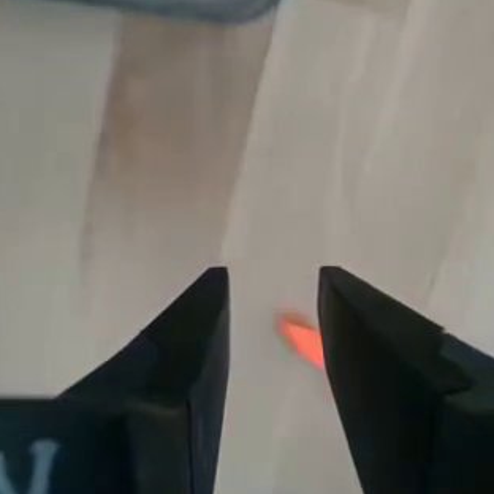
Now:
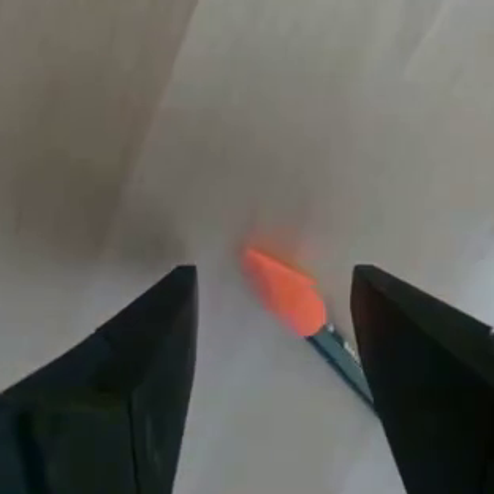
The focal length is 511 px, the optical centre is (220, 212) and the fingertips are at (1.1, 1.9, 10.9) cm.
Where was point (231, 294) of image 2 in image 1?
[274, 348]
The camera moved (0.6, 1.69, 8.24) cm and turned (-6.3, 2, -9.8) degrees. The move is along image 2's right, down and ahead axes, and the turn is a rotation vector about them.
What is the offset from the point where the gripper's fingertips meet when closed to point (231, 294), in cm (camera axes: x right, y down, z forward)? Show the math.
In image 1: (274, 348)
Lens distortion: small
With the camera's turn undone = (274, 348) rotated by (6.3, -2, 9.8) degrees = (236, 295)
Shift in x = 236 - 231 = 5 px, too small to triangulate
Estimated depth ≈ 12.0 cm
Right of the camera = (x - centre x) · depth / focal length = (231 - 220) · 12.0 / 511 = 0.3 cm
Down from the camera = (y - centre y) · depth / focal length = (294 - 212) · 12.0 / 511 = 1.9 cm
Offset = (right, down, depth) - fingertips = (0.3, 1.9, 12.0) - (1.1, 1.9, 10.9) = (-0.8, 0.0, 1.1) cm
If I closed now, would that point be between the fingertips? maybe
